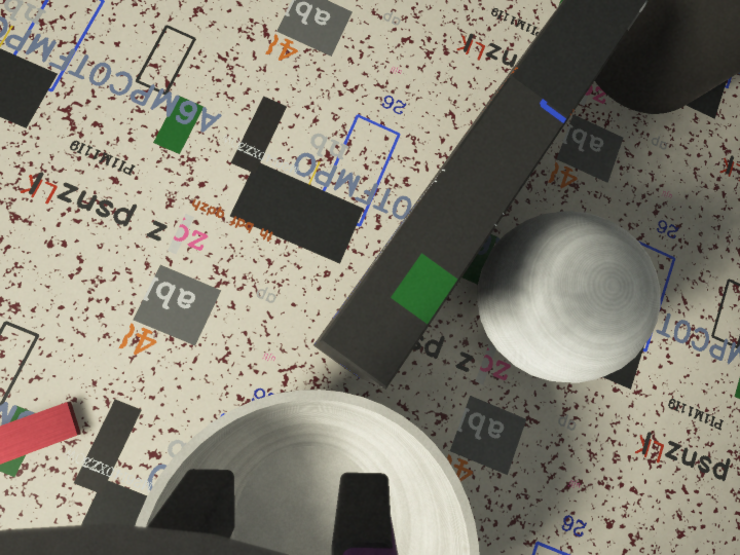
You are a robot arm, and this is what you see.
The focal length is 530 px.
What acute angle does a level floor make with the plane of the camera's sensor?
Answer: 11 deg
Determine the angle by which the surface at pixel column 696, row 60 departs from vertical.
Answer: 1 deg
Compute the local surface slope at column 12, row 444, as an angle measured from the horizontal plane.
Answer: 0 deg
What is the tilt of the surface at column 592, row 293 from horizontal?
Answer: 10 deg
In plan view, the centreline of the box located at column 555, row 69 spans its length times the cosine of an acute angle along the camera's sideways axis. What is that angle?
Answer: 55 deg
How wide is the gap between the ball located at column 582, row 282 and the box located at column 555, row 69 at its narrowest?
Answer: 0.6 in
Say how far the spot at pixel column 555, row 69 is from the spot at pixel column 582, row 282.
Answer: 3.0 in
